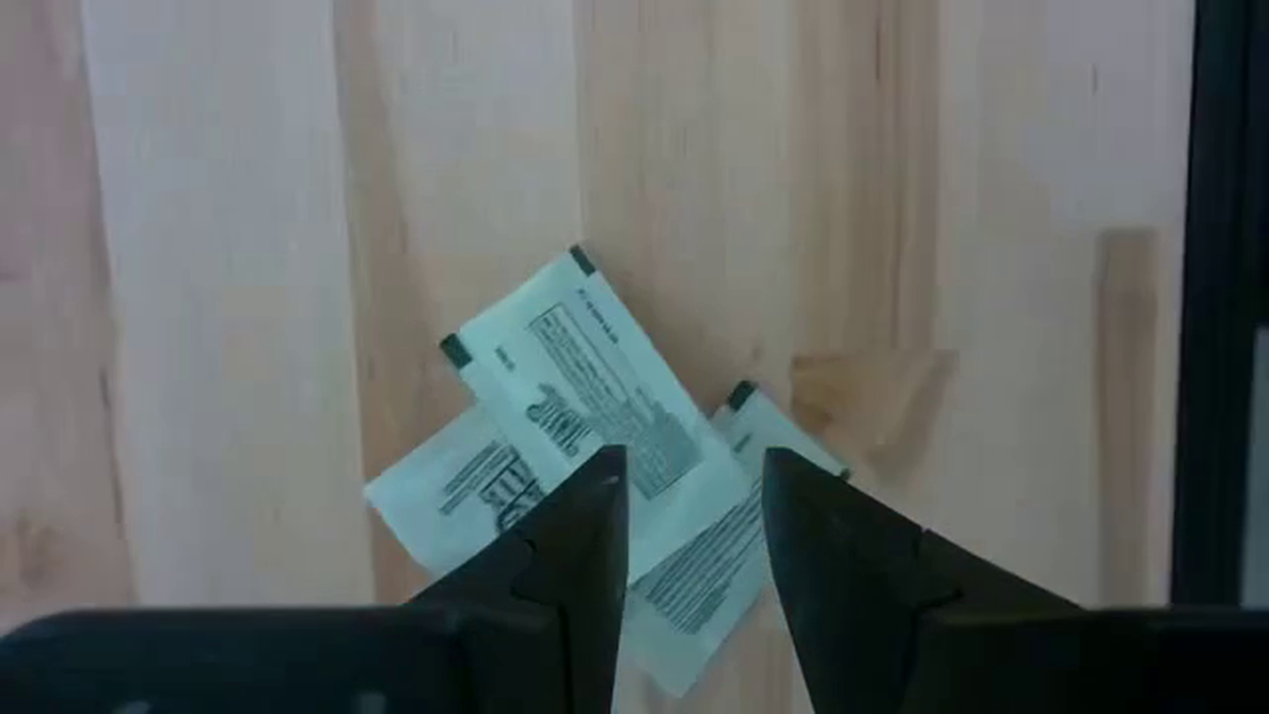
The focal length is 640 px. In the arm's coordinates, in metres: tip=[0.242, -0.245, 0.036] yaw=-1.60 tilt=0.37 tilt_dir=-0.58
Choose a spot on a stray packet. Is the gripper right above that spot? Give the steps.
Stray packet: pixel (562, 367)
Spot straight below the gripper: (670, 454)
Gap right in the image ~ -0.022 m
Gap up in the image ~ 0.017 m
Image right, in the arm's axes = (cos(yaw), sin(yaw)) = (cos(-1.60), sin(-1.60)) = (-0.029, -1.000)
Image up, in the arm's axes = (-sin(yaw), cos(yaw)) = (1.000, -0.029)
Move = gap right * image right + gap up * image up = -0.022 * (-0.029, -1.000) + 0.017 * (1.000, -0.029) = (0.018, 0.022) m
Goal = tip + move = (0.242, -0.245) + (0.018, 0.022) = (0.260, -0.223) m
Length of the move = sqrt(0.018**2 + 0.022**2) = 0.028 m
Lined up (within 0.02 m)? 0.028 >= 0.02, so no
